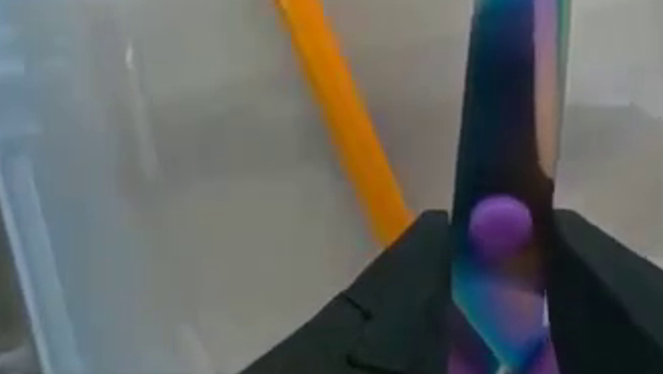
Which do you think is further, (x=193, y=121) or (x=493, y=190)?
(x=193, y=121)

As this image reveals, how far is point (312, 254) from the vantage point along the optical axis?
135 mm

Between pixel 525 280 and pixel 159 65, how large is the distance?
0.079 m

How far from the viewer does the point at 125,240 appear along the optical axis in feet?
0.451

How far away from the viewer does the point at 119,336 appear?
0.141 m

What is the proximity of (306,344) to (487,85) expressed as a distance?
52mm

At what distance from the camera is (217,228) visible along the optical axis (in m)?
0.136

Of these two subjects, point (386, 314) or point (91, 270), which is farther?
point (91, 270)

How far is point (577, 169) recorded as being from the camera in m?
0.128

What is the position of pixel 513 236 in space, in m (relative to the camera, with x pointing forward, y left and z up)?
(0.102, -0.029, -0.008)

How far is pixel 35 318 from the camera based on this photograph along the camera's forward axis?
0.142m

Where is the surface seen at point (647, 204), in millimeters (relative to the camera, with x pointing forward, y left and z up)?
(128, -66, -4)

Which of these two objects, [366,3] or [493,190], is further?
[366,3]

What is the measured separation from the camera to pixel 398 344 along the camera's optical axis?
0.210 feet

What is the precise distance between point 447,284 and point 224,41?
7.0cm

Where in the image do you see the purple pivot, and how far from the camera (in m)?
[499,222], 0.101 m

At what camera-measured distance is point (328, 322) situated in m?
0.070

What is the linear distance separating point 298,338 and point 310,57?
67 mm

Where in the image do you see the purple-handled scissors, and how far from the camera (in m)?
(517, 15), 0.094 m

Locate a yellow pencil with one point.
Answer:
(312, 57)
